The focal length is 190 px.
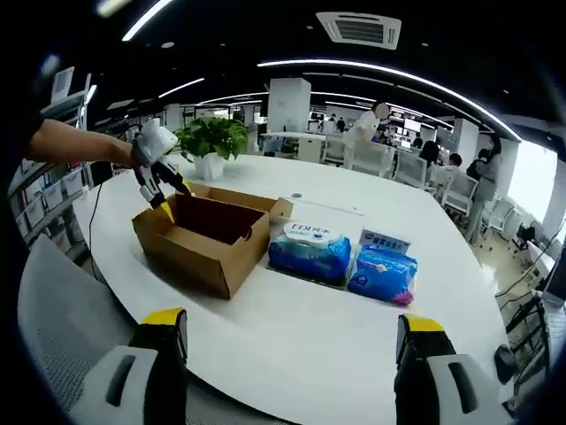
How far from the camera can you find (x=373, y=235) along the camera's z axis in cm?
37.7

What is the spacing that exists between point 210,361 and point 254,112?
263.55 inches

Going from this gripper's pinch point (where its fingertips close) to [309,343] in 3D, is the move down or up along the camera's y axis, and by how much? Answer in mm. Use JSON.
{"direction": "down", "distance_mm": 108}

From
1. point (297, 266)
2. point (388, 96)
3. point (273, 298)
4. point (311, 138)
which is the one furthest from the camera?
point (388, 96)

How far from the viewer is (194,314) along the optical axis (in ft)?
0.815

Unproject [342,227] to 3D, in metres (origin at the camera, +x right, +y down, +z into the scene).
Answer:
(0.137, -0.001, 0.500)

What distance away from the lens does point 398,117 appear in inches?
100.01

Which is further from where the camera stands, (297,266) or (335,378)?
(297,266)

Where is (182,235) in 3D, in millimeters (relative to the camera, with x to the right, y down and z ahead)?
(-280, 19, 419)

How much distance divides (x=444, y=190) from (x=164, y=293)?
9.584 feet

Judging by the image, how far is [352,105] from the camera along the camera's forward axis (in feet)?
16.943

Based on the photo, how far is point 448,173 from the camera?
1.804 metres

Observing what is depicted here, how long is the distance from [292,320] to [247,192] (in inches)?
20.56

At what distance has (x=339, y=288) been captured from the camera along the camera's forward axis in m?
0.319

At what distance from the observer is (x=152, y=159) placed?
0.253m

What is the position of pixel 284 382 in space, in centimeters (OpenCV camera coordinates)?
(-1.0, 19.4, 17.8)

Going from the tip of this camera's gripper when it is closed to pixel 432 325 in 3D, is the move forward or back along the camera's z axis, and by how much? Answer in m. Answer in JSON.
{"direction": "back", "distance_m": 0.054}

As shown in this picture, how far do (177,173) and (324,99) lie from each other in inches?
264.12

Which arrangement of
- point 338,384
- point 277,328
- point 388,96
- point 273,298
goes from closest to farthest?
point 338,384 → point 277,328 → point 273,298 → point 388,96

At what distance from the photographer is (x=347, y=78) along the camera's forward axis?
401.2 cm

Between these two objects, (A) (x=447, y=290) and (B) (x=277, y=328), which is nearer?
(B) (x=277, y=328)

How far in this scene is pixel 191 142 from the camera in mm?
656

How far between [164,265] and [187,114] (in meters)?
7.118

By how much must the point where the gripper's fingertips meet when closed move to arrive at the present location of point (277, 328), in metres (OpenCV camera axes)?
(-0.034, 0.093, 0.121)

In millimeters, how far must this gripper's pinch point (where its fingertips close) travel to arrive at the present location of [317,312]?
171

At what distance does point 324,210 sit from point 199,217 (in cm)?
36.7

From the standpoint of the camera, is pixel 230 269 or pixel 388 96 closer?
pixel 230 269
